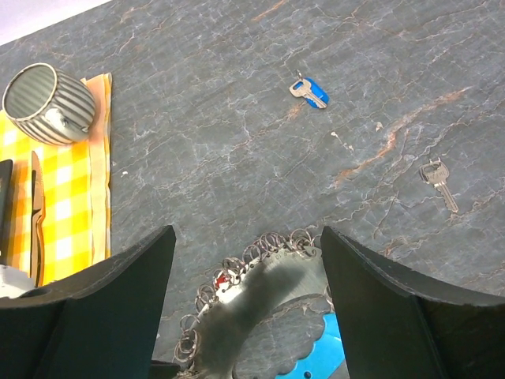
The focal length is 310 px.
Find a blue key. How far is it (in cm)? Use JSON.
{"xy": [309, 90], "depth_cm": 36.7}
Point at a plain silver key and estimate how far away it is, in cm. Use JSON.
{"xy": [438, 181], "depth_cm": 29.7}
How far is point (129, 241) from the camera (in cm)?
36.5
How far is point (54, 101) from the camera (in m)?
0.372
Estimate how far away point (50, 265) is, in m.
0.377
